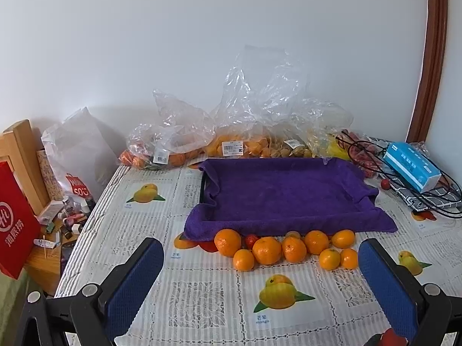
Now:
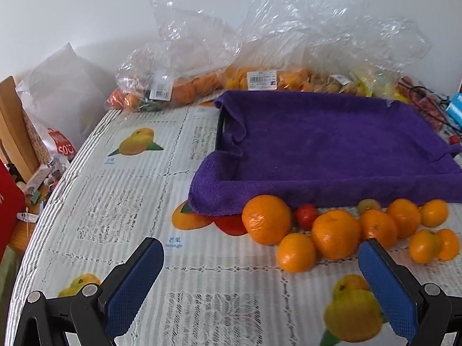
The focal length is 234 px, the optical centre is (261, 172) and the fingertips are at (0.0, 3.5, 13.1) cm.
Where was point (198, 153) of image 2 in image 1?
[189, 203]
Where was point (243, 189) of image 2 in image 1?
[215, 225]
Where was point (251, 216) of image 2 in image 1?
[219, 240]
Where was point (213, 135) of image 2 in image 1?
[198, 190]
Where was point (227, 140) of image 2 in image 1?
[206, 196]
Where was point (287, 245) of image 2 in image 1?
[238, 256]
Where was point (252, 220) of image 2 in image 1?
[219, 242]
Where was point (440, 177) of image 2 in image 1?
[354, 214]
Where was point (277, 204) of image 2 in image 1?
[233, 233]
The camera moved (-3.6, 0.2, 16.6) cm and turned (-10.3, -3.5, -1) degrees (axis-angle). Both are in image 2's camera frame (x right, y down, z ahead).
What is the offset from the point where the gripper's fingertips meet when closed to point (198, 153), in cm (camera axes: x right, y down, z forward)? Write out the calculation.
Match in image 1: (189, 203)
Lens distortion: small
Without the rotation = (189, 203) rotated by (10.3, 3.5, 1) degrees = (205, 159)
Disparity in x = 205 - 198 = 7 px, too small to triangulate
Estimated depth ≈ 29.4 cm
Right of the camera ≈ -8.1 cm
Down from the camera ≈ -2.5 cm
Offset = (right, down, depth) - fingertips = (-8.1, -2.5, 29.4) - (0.0, 3.5, 13.1) = (-8.1, -6.0, 16.3) cm
Between the fingers? no
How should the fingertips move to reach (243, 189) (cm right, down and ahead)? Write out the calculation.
Match in image 1: (215, 225)
Lens distortion: too large to triangulate
Estimated depth ≈ 20.6 cm
Right of the camera = (x - centre x) * depth / focal length = (243 - 261) * 20.6 / 234 = -1.6 cm
Down from the camera = (y - centre y) * depth / focal length = (189 - 172) * 20.6 / 234 = 1.5 cm
Offset = (right, down, depth) - fingertips = (-1.6, 1.5, 20.6) - (0.0, 3.5, 13.1) = (-1.6, -2.0, 7.5) cm
Between the fingers? no
